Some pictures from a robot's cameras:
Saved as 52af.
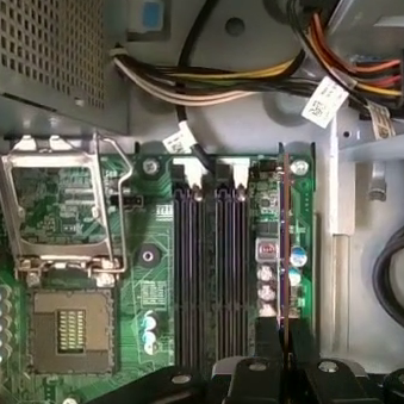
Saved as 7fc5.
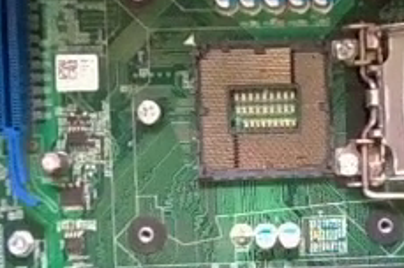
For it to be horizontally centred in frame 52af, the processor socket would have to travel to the right.
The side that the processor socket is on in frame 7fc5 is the right.
